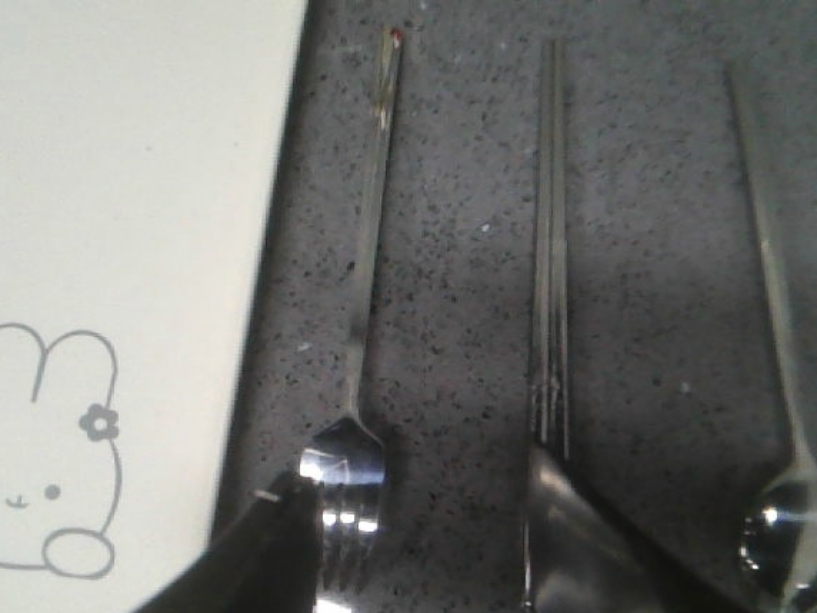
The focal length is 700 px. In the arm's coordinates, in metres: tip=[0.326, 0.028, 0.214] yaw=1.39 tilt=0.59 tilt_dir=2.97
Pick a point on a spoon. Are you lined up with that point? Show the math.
Spoon: pixel (799, 553)
Where the gripper would land: (431, 507)
Offset right in the image ≈ 0.111 m
Offset up in the image ≈ -0.015 m
Image right, in the arm's axes = (cos(yaw), sin(yaw)) = (cos(1.39), sin(1.39)) = (0.180, 0.984)
Image up, in the arm's axes = (-sin(yaw), cos(yaw)) = (-0.984, 0.180)
Move = offset right · image right + offset up · image up = 0.111 · (0.180, 0.984) + (-0.015) · (-0.984, 0.180) = (0.035, 0.107) m
Target = tip + move = (0.326, 0.028) + (0.035, 0.107) = (0.361, 0.135) m
Length of the move = √(0.035² + 0.107²) = 0.113 m
Lined up (within 0.02 m)? 0.113 ≥ 0.02, so no
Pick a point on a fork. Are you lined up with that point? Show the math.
Fork: pixel (342, 457)
Where the gripper would land: (431, 507)
Offset right in the image ≈ -0.026 m
Offset up in the image ≈ 0.015 m
Image right, in the arm's axes = (cos(yaw), sin(yaw)) = (cos(1.39), sin(1.39)) = (0.180, 0.984)
Image up, in the arm's axes = (-sin(yaw), cos(yaw)) = (-0.984, 0.180)
Move = offset right · image right + offset up · image up = -0.026 · (0.180, 0.984) + 0.015 · (-0.984, 0.180) = (-0.019, -0.023) m
Target = tip + move = (0.326, 0.028) + (-0.019, -0.023) = (0.307, 0.005) m
Length of the move = √((-0.019)² + (-0.023)²) = 0.030 m
Lined up (within 0.02 m)? 0.030 ≥ 0.02, so no
